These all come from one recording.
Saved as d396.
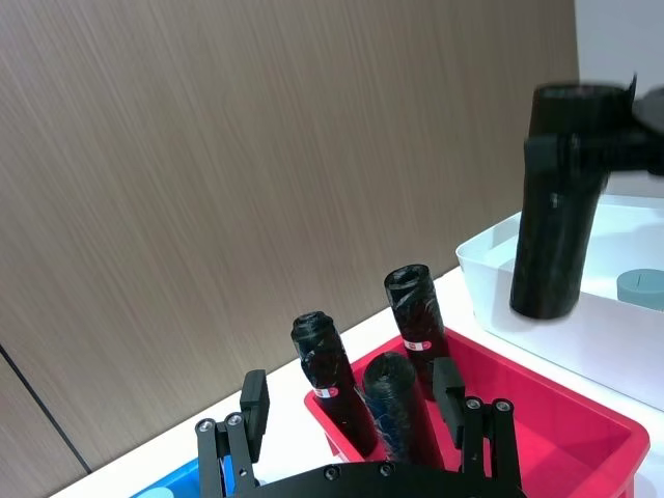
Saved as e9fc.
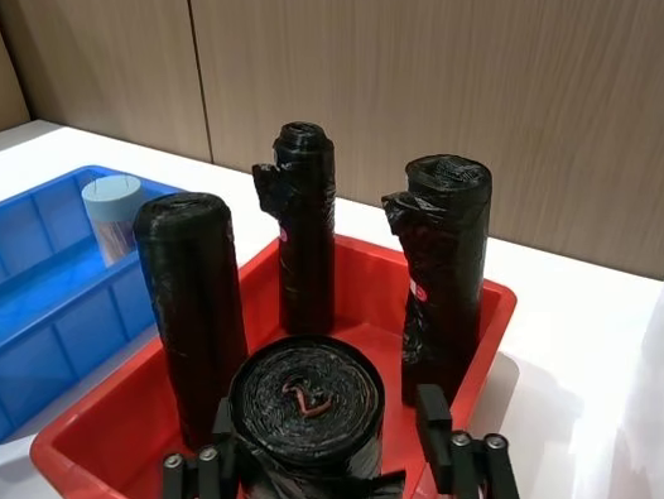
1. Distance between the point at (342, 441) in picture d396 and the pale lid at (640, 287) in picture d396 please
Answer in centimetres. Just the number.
32.8
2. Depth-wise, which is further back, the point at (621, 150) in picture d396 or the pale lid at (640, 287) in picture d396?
pale lid at (640, 287) in picture d396
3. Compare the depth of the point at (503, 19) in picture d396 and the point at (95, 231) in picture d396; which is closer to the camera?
point at (95, 231) in picture d396
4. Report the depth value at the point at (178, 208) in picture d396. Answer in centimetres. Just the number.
50.2
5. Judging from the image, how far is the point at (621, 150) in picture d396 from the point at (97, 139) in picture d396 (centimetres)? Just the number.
48.3
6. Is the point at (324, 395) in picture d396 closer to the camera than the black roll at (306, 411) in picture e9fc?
no
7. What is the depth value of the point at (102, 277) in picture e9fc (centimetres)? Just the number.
33.9
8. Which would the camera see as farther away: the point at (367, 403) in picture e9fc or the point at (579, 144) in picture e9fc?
point at (579, 144) in picture e9fc
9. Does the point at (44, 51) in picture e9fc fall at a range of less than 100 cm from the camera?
yes
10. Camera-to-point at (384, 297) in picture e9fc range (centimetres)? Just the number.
37.9
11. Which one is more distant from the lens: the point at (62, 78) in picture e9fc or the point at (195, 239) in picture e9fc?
point at (62, 78) in picture e9fc
